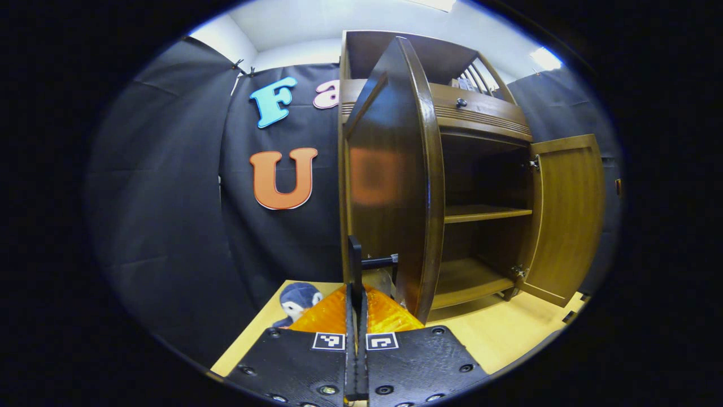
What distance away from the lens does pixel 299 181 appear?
2.332 feet

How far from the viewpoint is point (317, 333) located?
0.211ft

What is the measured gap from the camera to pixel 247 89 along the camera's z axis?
2.040 ft

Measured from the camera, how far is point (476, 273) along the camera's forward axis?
0.51 metres

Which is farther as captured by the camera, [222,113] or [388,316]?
[222,113]

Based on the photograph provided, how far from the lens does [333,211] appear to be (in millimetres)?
740

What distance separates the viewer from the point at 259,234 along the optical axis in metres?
0.70

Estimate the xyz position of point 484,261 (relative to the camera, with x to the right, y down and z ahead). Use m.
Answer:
(0.496, 0.247, 0.564)

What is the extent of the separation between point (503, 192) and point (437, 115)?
38.6 centimetres

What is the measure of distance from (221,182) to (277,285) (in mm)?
618

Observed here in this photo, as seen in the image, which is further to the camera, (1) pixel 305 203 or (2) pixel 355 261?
(1) pixel 305 203

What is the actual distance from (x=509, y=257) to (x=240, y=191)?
1.07m

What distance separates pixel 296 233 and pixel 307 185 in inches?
9.27

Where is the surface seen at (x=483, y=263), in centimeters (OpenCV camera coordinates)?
(48.8, 25.4, 55.7)

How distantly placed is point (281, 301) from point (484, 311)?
1.908 ft

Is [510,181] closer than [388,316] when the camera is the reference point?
No

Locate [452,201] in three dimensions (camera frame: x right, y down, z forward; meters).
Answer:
(0.358, -0.023, 0.636)

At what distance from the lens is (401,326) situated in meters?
0.07

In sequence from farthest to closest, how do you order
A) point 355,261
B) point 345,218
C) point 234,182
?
point 234,182 > point 345,218 > point 355,261

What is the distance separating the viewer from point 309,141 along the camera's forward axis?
0.71 meters

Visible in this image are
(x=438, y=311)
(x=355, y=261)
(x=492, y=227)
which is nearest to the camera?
(x=355, y=261)

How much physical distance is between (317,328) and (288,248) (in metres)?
0.73

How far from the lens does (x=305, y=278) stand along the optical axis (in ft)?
2.48
